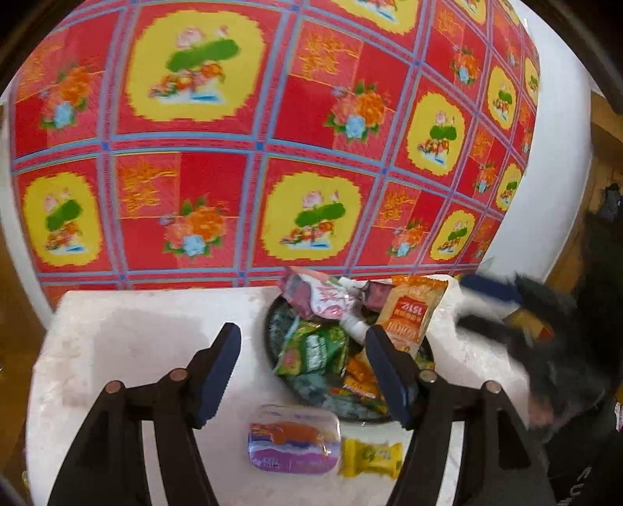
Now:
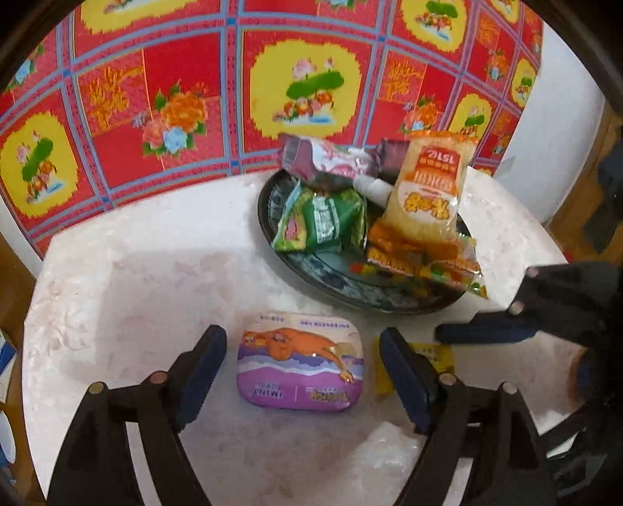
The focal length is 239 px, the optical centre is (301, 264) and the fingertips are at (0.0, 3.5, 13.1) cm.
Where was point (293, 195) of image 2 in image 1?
[292, 328]
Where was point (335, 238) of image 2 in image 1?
[321, 367]
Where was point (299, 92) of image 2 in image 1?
[305, 220]
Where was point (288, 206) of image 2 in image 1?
[287, 338]
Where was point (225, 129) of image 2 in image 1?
[238, 244]
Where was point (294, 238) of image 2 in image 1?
[291, 366]
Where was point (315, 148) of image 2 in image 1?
[313, 291]
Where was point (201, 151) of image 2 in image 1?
[214, 260]
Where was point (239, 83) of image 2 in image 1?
[256, 207]
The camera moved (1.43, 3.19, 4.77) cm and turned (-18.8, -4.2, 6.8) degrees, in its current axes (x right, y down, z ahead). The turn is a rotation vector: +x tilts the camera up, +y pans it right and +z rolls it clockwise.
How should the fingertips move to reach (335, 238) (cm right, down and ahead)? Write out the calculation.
In image 1: (321, 367)
Lens distortion: too large to triangulate
Depth ≈ 13.5 cm
Right of the camera = (x - centre x) * depth / focal length = (335 - 301) * 13.5 / 239 = 1.9 cm
Down from the camera = (y - centre y) * depth / focal length = (238 - 264) * 13.5 / 239 = -1.5 cm
From the fingertips = (right, down, depth) - fingertips = (1.9, -1.5, 13.5) - (0.0, 3.5, 13.1) = (1.9, -5.0, 0.4) cm
Between the fingers? no
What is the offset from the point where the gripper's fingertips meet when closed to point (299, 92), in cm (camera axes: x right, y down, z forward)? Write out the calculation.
In image 1: (305, 220)
Lens distortion: too large to triangulate
Depth ≈ 18.2 cm
Right of the camera ≈ -0.2 cm
Down from the camera ≈ -16.3 cm
From the fingertips = (right, down, depth) - fingertips = (-0.2, -16.3, 18.2) - (0.0, 3.5, 13.1) = (-0.2, -19.8, 5.1) cm
Between the fingers? no
